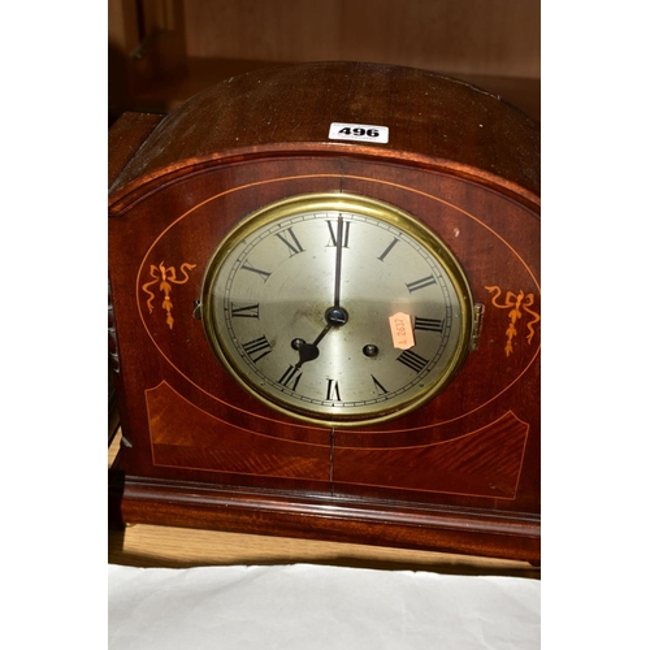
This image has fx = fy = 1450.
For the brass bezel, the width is 14.8 cm.
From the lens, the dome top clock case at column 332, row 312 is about 81.8 cm away.
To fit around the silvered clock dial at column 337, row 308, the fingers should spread 15.3 cm.
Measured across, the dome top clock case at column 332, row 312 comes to 27.8 cm.
